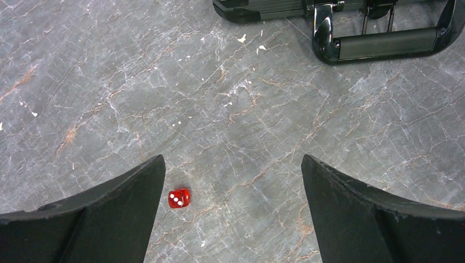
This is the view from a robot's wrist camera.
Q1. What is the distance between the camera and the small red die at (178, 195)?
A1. ~239 mm

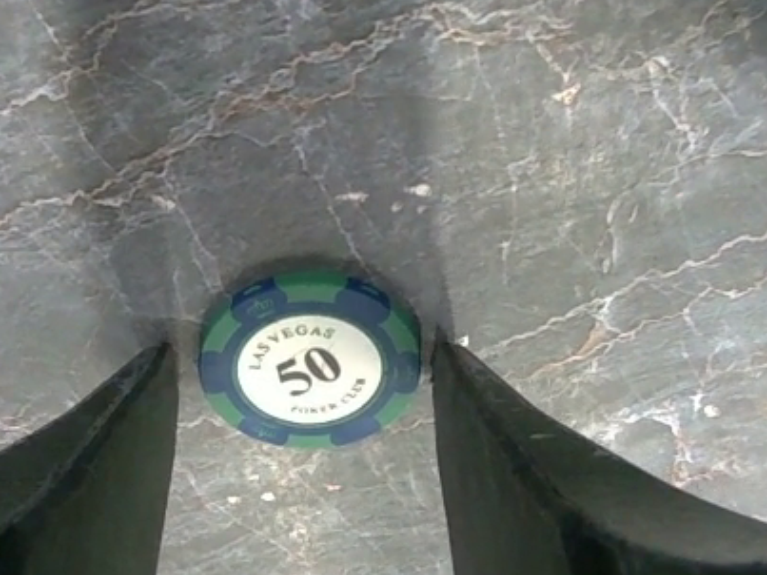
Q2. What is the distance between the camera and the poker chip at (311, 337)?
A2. ~144 mm

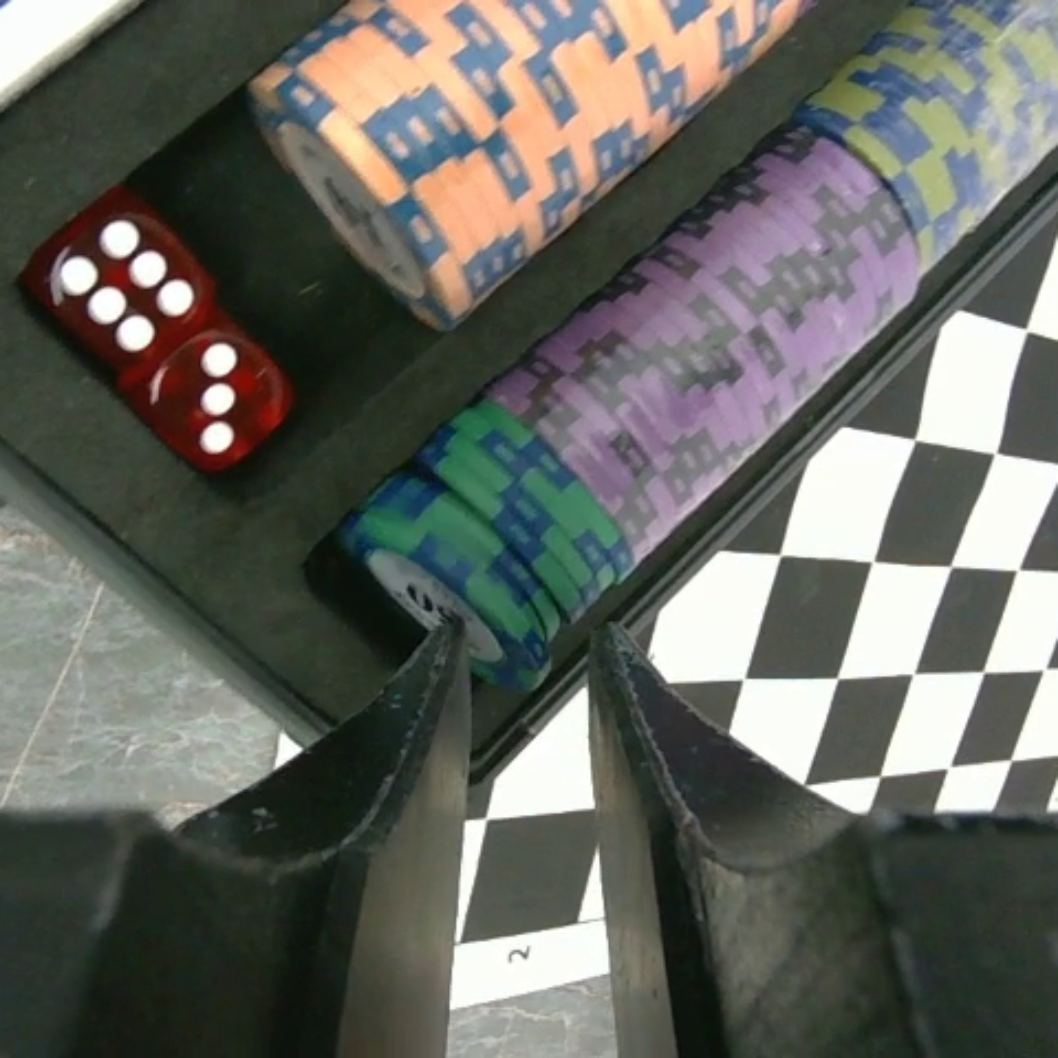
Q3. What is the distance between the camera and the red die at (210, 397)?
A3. ~128 mm

